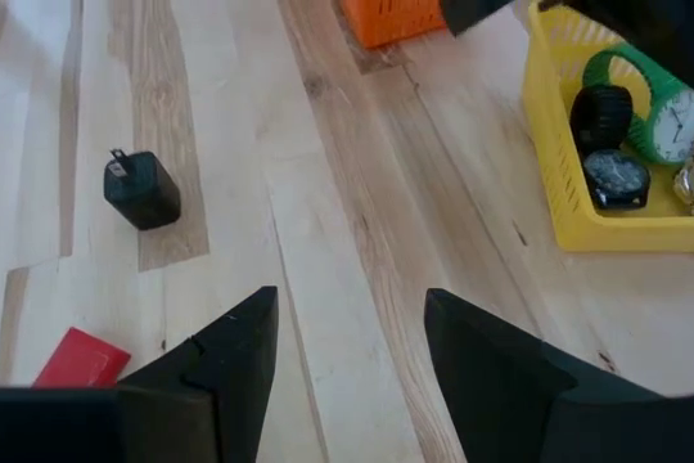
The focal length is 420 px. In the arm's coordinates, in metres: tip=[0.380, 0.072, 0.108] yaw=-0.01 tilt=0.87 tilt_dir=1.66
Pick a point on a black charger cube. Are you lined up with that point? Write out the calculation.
Black charger cube: at (142, 190)
Where the gripper would land if lowered straight down: (362, 384)
Error right in the image ≈ -0.120 m
Error up in the image ≈ 0.102 m
Image right, in the arm's axes = (cos(yaw), sin(yaw)) = (cos(-0.01), sin(-0.01)) = (1.000, -0.010)
Image up, in the arm's axes = (-sin(yaw), cos(yaw)) = (0.010, 1.000)
Move = error right · image right + error up · image up = -0.120 · (1.000, -0.010) + 0.102 · (0.010, 1.000) = (-0.119, 0.103) m
New position = tip + move = (0.380, 0.072) + (-0.119, 0.103) = (0.261, 0.175) m
Length of the move = √((-0.119)² + 0.103²) = 0.157 m
Lined up (within 0.02 m)? 0.157 ≥ 0.02, so no
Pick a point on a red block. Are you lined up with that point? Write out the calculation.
Red block: at (81, 358)
Where the gripper would land if lowered straight down: (362, 384)
Error right in the image ≈ -0.148 m
Error up in the image ≈ 0.013 m
Image right, in the arm's axes = (cos(yaw), sin(yaw)) = (cos(-0.01), sin(-0.01)) = (1.000, -0.010)
Image up, in the arm's axes = (-sin(yaw), cos(yaw)) = (0.010, 1.000)
Move = error right · image right + error up · image up = -0.148 · (1.000, -0.010) + 0.013 · (0.010, 1.000) = (-0.148, 0.014) m
New position = tip + move = (0.380, 0.072) + (-0.148, 0.014) = (0.232, 0.086) m
Length of the move = √((-0.148)² + 0.014²) = 0.149 m
Lined up (within 0.02 m)? 0.149 ≥ 0.02, so no
